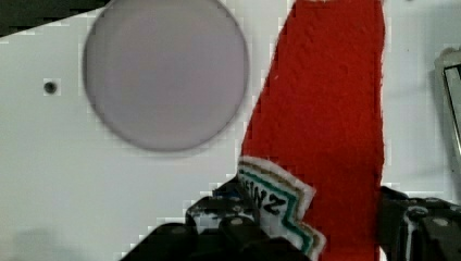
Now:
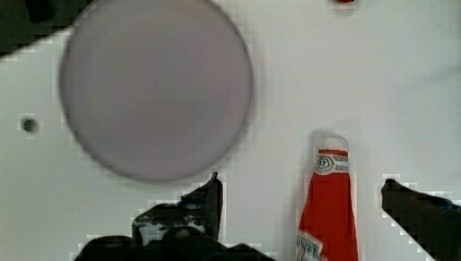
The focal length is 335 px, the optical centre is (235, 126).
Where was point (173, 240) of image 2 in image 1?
on the gripper
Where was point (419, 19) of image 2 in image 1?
[399, 62]
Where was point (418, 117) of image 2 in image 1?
[393, 142]
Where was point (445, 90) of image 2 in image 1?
[417, 123]
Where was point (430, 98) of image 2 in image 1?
[404, 127]
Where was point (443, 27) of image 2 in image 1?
[419, 71]
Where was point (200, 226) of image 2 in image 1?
on the gripper
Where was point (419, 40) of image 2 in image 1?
[398, 79]
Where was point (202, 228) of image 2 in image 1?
on the gripper
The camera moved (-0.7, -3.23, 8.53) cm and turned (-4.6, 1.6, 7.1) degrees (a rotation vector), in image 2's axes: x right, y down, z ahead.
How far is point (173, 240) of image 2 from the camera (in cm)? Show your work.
Same point in image 1: it moves with the camera, so can't triangulate
Estimated depth ≈ 9.8 cm
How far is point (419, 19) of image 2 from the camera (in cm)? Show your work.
Same point in image 1: (399, 62)
Lens distortion: small
Corrected for the turn = (399, 62) rotated by (4.6, -1.6, -7.1) degrees = (380, 15)
Disparity in x = 380 - 419 = -39 px
Pixels from centre = 380 - 235 = 145 px
Depth = (focal length × move right - pixels from centre × move ahead) / disparity = (335 × (-0.7) - 145 × 8.53) / (-39) = (-234.5 - 1236.85) / (-39) = -1471.35 / (-39) = 37.7 cm
